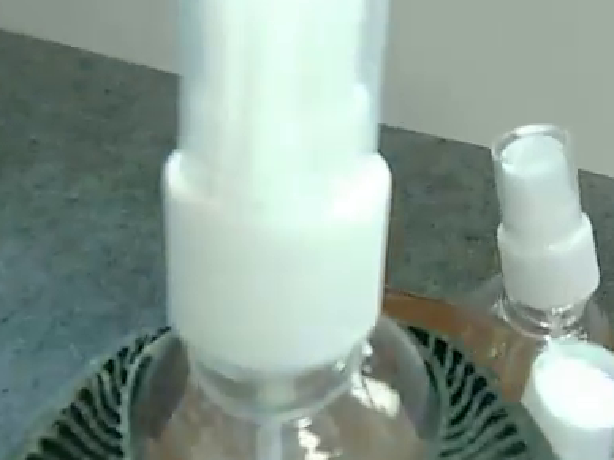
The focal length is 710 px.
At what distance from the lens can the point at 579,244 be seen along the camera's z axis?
6.60 inches

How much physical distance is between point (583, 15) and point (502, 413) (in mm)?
274

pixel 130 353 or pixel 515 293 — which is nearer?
pixel 130 353

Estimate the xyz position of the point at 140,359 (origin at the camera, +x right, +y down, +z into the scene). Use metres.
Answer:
(-0.024, 0.019, 0.103)

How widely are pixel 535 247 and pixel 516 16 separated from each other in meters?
0.20

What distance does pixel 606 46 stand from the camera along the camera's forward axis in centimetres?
32.5

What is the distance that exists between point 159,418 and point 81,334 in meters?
0.22

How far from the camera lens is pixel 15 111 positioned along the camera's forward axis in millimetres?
415

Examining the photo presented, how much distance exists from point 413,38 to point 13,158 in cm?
22.1

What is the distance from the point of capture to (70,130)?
40.1 centimetres

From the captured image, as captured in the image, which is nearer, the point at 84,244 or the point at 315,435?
the point at 315,435

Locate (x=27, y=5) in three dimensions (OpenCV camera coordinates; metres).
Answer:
(-0.180, -0.145, 0.460)

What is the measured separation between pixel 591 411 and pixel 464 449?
3.8 cm

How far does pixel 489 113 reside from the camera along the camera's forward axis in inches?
14.68

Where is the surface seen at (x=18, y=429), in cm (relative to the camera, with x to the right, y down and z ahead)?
(-10.7, 7.4, 27.1)

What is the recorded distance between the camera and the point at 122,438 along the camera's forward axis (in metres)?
0.09

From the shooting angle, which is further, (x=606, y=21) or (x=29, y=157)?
(x=29, y=157)

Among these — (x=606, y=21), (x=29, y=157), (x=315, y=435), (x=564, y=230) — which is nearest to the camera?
(x=315, y=435)

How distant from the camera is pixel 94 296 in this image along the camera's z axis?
0.32 metres

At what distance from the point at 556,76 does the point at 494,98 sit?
0.109ft

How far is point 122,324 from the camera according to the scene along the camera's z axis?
30.5cm

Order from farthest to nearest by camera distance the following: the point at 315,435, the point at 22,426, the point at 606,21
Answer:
1. the point at 606,21
2. the point at 22,426
3. the point at 315,435

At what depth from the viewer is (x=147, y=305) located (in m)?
0.31
